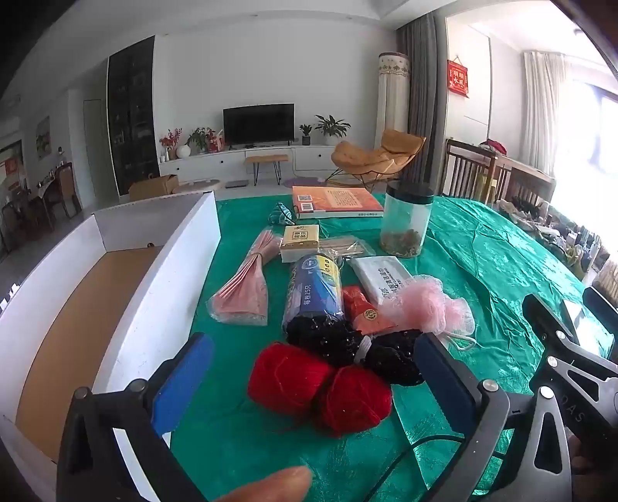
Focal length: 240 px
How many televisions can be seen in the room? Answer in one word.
One
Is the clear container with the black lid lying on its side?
No, it's standing upright.
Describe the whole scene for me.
A table with a shiny green covering stands in a bright living room, holding a group of items including red and black bundles, a pink mesh puff, a blue pack, a book and a clear container with a dark lid. An open white box is on the left, and black gripper arms reach in from the edges. Behind the table are a TV on a white cabinet, some plants and a tan lounge chair.
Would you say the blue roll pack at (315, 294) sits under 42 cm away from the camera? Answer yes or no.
Yes
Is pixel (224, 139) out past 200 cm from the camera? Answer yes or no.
Yes
